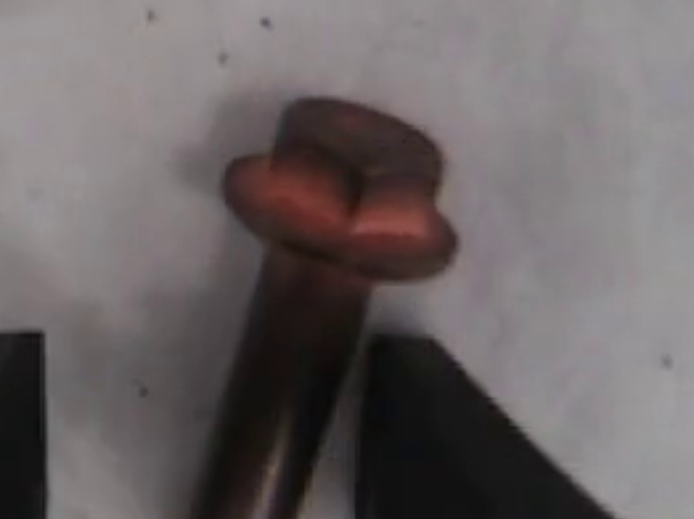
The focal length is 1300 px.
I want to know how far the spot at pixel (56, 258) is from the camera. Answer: Roughly 12.5 cm from the viewpoint.
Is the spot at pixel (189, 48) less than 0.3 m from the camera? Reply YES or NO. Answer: YES.
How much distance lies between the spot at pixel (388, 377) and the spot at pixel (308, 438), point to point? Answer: About 1.2 cm.
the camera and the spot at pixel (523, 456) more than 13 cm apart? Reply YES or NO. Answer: NO.
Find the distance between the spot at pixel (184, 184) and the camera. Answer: Around 12.2 cm.
